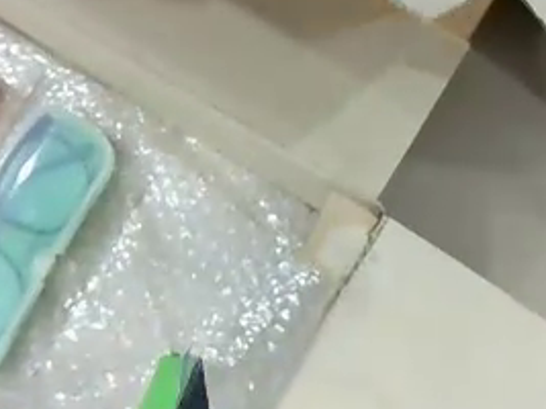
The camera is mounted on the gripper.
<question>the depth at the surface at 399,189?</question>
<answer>0.416 m.</answer>
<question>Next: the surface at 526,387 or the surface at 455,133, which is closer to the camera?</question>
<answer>The surface at 526,387.</answer>
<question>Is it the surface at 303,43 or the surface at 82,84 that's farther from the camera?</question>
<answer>The surface at 82,84.</answer>
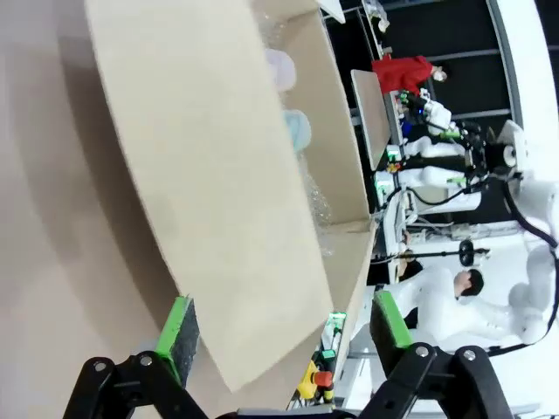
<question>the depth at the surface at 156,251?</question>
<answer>0.239 m.</answer>
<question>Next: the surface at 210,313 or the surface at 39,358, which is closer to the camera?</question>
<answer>The surface at 39,358.</answer>
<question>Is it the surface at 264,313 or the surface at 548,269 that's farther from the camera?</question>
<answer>The surface at 548,269.</answer>
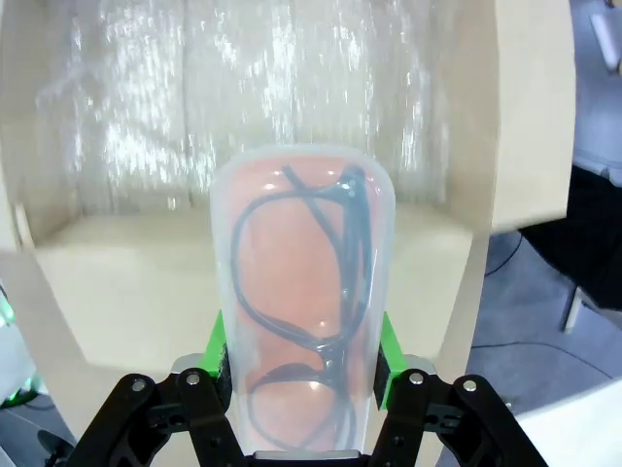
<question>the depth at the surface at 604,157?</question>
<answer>1.170 m.</answer>
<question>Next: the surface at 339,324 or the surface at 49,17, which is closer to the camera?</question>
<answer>The surface at 339,324.</answer>
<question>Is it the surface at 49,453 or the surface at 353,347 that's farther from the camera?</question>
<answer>The surface at 49,453.</answer>
